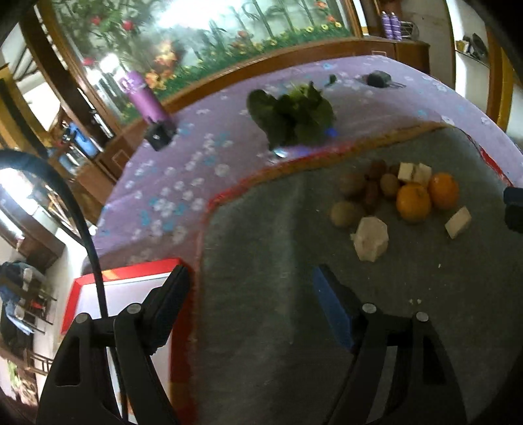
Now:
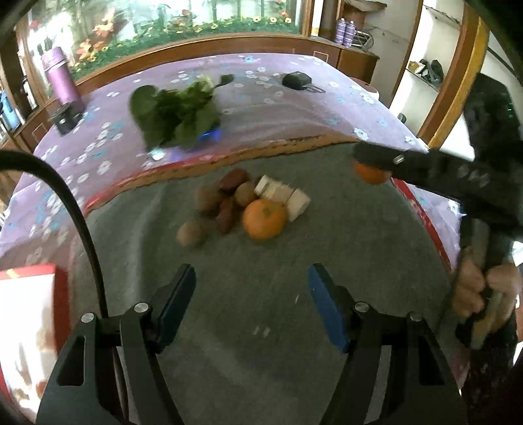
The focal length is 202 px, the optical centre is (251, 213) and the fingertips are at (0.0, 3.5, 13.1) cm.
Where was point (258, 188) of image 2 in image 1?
[401, 173]
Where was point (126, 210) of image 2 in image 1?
[263, 201]
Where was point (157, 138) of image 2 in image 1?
[279, 137]
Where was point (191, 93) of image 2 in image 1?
[304, 93]
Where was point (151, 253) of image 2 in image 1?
[301, 239]
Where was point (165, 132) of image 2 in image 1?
[285, 131]
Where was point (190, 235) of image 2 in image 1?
[344, 219]
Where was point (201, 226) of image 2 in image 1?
[352, 209]
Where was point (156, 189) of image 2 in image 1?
[293, 181]
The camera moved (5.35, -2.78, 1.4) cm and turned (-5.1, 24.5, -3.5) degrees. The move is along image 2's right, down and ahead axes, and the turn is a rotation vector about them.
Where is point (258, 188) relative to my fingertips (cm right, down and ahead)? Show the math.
Same point in image 1: (401, 173)
Lens distortion: too large to triangulate
Depth ≈ 16.7 cm
Right of the camera = (x − centre x) × depth / focal length = (258 − 251) × 16.7 / 202 = 0.6 cm
Down from the camera = (y − centre y) × depth / focal length = (188 − 213) × 16.7 / 202 = -2.1 cm
Offset = (right, down, depth) − fingertips = (0.6, -2.1, 16.7) − (0.0, 3.5, 13.1) = (0.6, -5.6, 3.6) cm
Is that point where the fingertips would close? no
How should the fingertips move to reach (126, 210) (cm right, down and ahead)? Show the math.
Same point in image 1: (263, 201)
Lens distortion: too large to triangulate
Depth ≈ 17.2 cm
Right of the camera ≈ -12.4 cm
Down from the camera ≈ -0.4 cm
Offset = (right, down, depth) − fingertips = (-12.4, -0.4, 17.2) − (0.0, 3.5, 13.1) = (-12.4, -3.9, 4.1) cm
Is that point where the fingertips would close? no
